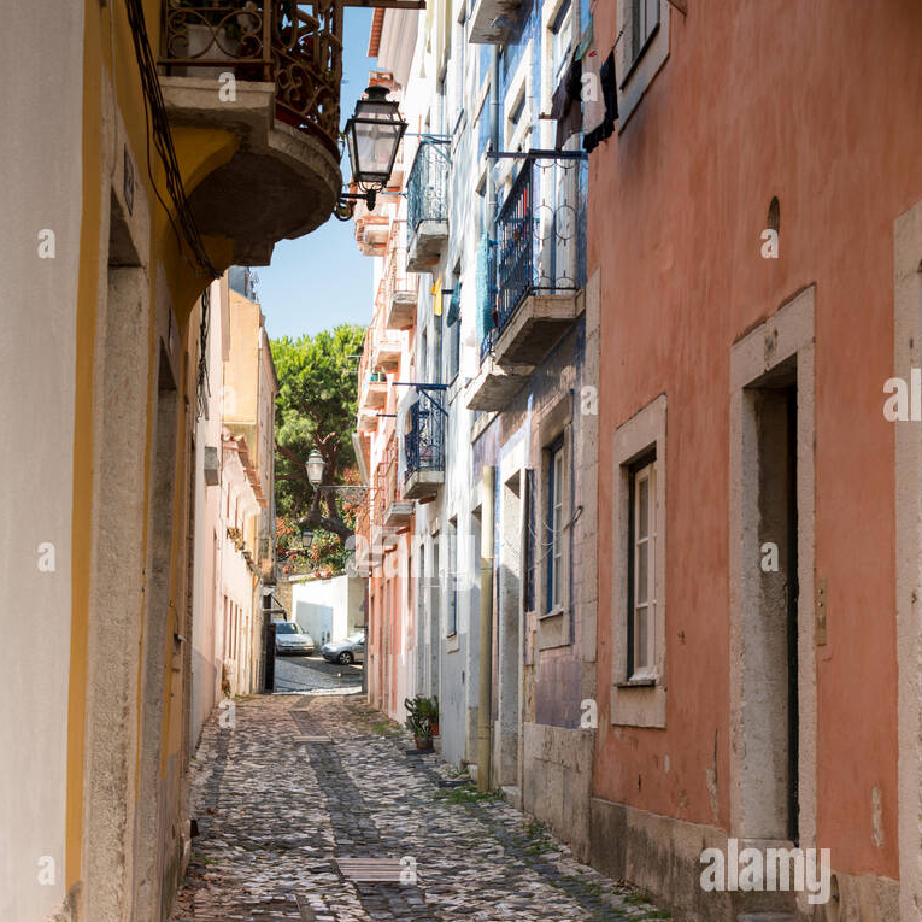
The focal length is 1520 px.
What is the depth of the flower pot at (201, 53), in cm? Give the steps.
Edge pixels: (171, 48), (240, 48)
Real size ≈ 25.9 cm
Apparent size = 240 - 171 = 69 px
Depth = focal length × real size / apparent size = 1520 × 25.9 / 69 = 570.6 cm
